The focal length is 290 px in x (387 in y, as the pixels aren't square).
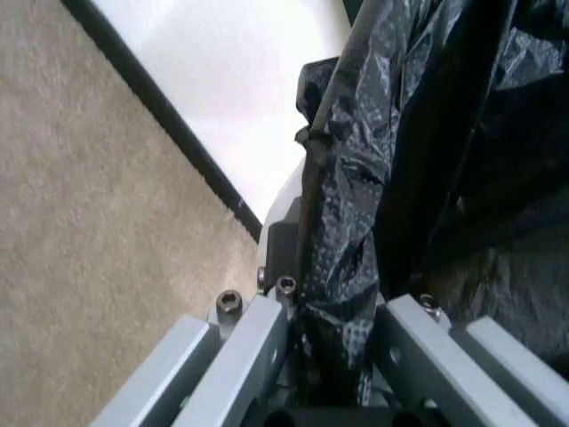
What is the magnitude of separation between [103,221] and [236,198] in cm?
29.3

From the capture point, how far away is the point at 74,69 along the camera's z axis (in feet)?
1.518

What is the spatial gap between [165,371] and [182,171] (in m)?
0.595

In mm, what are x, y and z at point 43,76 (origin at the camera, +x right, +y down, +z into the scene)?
(-362, -159, 426)

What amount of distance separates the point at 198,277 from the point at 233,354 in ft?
1.943

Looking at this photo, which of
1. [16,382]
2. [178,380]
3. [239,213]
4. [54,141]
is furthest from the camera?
[239,213]

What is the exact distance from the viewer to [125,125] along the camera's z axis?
0.525m

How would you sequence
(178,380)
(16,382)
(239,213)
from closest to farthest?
(178,380) → (16,382) → (239,213)

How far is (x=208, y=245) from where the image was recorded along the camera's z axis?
663 mm

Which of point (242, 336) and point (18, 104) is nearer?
point (242, 336)

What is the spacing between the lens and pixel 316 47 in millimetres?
416

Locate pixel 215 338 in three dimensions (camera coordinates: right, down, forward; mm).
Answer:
(-20, 27, 84)

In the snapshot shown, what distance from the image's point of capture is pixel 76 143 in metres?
0.454

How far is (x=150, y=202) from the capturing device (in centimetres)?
55.3

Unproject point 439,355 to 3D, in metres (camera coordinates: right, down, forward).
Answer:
(0.037, 0.025, 0.068)

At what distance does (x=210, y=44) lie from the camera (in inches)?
17.76

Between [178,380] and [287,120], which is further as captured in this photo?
[287,120]

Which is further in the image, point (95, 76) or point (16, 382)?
point (95, 76)

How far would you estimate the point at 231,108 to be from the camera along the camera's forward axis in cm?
52.3

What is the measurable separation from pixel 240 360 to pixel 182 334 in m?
0.020

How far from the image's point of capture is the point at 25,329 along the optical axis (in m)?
0.378

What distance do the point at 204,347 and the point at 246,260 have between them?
2.287 feet

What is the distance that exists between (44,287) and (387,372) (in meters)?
0.484
